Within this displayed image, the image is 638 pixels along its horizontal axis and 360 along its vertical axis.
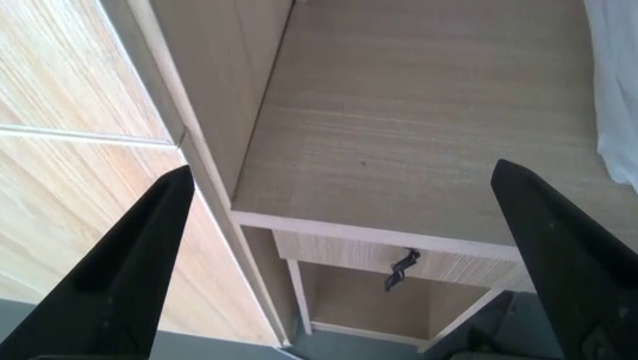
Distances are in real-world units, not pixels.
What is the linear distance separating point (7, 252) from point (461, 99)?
626 millimetres

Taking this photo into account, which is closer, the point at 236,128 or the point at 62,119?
the point at 62,119

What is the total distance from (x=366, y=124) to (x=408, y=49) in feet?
0.442

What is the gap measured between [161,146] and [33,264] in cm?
44.8

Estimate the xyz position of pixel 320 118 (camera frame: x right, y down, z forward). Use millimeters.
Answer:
(1, -66, 419)

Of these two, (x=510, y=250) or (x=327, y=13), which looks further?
(x=327, y=13)

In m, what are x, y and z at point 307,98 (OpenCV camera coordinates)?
(-0.014, -0.091, 0.435)

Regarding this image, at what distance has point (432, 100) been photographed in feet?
1.425

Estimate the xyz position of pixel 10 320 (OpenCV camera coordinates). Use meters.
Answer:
(-0.817, 0.369, 0.956)

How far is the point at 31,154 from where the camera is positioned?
0.939 feet

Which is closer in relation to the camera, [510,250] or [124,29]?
[124,29]

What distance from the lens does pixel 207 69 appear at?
275mm

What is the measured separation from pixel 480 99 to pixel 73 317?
0.444 metres

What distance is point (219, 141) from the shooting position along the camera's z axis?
315 millimetres

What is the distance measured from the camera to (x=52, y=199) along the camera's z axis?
1.148 ft

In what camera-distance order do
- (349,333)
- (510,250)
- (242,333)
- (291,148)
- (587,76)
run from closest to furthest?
(510,250) < (291,148) < (587,76) < (242,333) < (349,333)

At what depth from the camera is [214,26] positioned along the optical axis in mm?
280

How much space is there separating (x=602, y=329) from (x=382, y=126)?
34.2cm

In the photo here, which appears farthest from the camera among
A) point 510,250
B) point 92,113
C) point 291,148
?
point 291,148

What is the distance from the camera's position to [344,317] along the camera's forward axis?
883 mm

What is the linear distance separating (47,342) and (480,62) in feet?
1.636

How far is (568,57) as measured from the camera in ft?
1.547

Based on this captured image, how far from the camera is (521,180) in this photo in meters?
0.115
